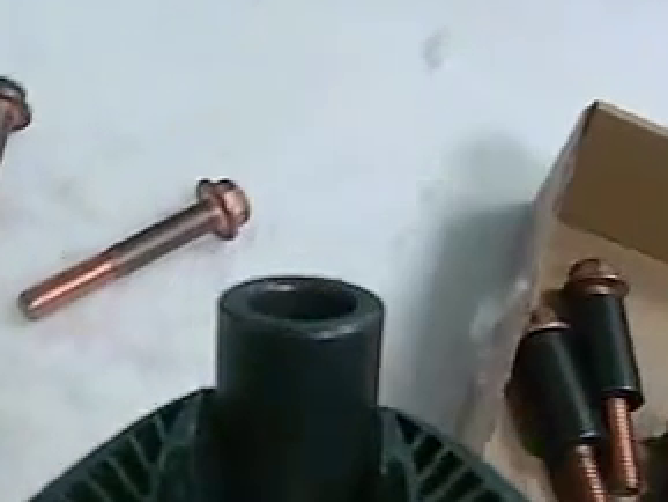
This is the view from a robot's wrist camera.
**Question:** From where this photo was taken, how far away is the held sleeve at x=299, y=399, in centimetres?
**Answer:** 12.2 centimetres

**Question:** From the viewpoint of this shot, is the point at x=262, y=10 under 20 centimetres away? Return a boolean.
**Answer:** False

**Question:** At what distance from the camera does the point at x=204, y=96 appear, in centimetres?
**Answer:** 35.9 centimetres

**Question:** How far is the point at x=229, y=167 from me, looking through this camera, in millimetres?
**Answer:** 341 millimetres

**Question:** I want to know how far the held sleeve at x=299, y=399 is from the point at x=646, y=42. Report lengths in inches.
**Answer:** 13.9 inches

